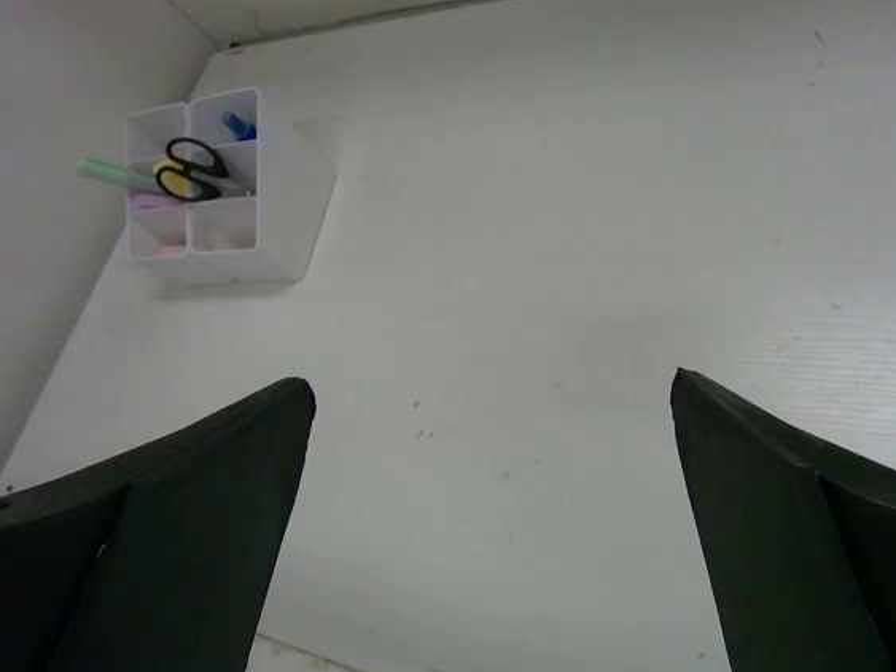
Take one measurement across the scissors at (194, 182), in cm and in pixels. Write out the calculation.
Real size ≈ 6.1 cm
Edges: (185, 201), (212, 148)
Size in the image = √((212 - 185)² + (201 - 148)²) = 59 px
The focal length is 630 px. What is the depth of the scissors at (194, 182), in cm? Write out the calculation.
Distance from the camera = focal length × real size / size in the image = 630 × 6.1 / 59 = 65.1 cm
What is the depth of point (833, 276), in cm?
46.1
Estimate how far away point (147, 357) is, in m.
0.706
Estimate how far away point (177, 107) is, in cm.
65.1
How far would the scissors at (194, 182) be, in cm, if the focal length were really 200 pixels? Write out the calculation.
Distance from the camera = focal length × real size / size in the image = 200 × 6.1 / 59 = 20.7 cm
